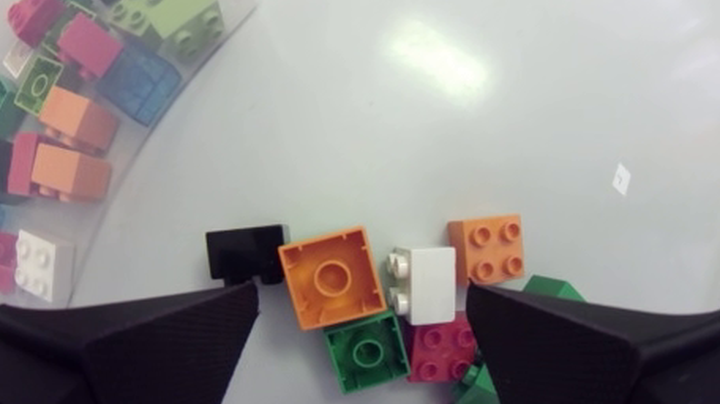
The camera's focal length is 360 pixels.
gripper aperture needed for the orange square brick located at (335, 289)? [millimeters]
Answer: 31 millimeters or so.
